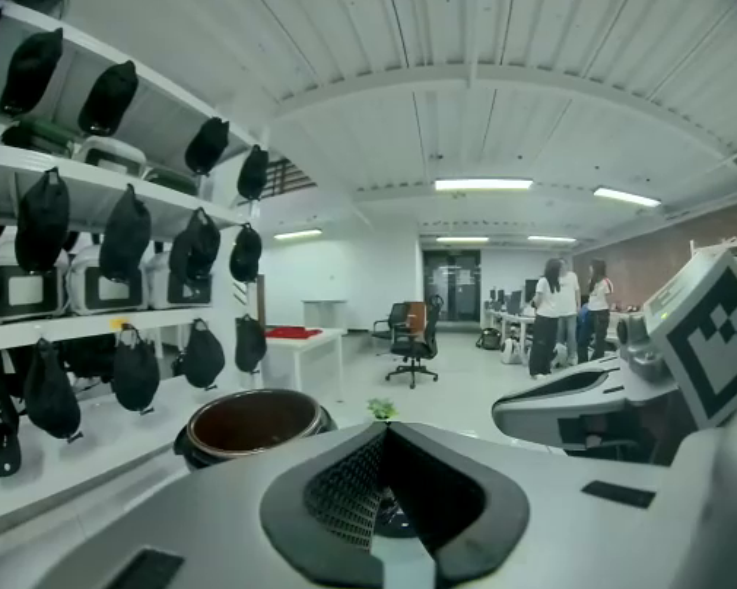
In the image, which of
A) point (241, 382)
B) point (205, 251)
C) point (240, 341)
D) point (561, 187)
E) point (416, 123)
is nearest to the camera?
point (205, 251)

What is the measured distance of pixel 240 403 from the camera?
38.1 cm

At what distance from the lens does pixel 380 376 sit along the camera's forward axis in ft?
9.378

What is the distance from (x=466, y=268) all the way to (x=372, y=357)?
9.416ft

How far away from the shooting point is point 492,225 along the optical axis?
444.2cm

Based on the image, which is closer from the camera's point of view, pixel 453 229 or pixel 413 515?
pixel 413 515

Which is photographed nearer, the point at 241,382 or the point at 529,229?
the point at 241,382

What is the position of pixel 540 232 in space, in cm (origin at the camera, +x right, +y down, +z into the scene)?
(383.3, -147.8, 410.6)

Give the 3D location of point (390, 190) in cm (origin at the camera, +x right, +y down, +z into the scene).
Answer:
(34.5, -173.8, 350.1)

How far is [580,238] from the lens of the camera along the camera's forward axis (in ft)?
12.341

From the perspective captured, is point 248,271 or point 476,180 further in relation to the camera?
point 476,180

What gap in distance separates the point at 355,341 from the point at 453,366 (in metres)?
2.120

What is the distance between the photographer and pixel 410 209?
13.889 ft

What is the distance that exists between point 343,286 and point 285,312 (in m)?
1.562

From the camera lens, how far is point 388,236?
4.607m

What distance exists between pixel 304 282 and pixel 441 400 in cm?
392.8

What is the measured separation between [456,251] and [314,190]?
10.549 feet

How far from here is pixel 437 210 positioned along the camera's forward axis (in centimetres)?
422.4

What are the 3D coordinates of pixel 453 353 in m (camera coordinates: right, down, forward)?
(1.571, 1.093, 3.825)

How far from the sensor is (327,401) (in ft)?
7.084

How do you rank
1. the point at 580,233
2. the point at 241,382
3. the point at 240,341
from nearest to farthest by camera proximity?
1. the point at 240,341
2. the point at 241,382
3. the point at 580,233

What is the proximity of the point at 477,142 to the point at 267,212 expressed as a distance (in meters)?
4.263

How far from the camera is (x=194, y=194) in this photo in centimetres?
93.6
